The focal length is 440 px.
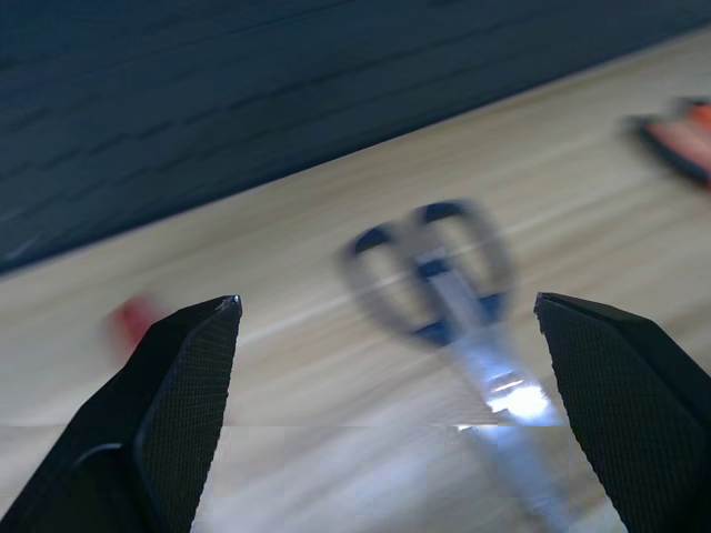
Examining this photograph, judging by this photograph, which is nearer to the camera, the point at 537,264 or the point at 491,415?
the point at 491,415

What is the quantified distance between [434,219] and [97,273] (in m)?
0.198

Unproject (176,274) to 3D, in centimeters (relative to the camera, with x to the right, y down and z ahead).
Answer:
(-10.2, 0.4, 24.8)

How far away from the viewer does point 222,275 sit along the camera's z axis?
0.247 metres

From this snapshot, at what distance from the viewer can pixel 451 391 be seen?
0.207 meters

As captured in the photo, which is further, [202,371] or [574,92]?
[574,92]

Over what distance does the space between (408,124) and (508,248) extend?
0.132 metres

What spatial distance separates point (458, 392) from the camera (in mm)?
207

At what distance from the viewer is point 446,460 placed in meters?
0.191

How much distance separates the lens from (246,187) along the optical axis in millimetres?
312

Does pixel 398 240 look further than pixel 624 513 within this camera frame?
Yes

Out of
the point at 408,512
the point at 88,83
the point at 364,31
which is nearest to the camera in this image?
the point at 408,512

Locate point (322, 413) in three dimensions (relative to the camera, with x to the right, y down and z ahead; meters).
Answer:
(-0.015, 0.068, 0.204)

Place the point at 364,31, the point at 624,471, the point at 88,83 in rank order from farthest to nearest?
1. the point at 364,31
2. the point at 88,83
3. the point at 624,471

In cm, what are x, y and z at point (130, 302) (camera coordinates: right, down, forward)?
(-12.4, 1.9, 24.0)

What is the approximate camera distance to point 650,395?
66mm

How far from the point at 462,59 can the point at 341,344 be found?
0.226 metres

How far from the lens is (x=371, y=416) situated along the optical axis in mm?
202

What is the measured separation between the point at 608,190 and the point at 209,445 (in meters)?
0.276

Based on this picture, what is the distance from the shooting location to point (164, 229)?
259mm

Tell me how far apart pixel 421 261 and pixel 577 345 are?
0.158 meters

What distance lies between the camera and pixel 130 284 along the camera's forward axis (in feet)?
0.804

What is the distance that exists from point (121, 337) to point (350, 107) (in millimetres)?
206
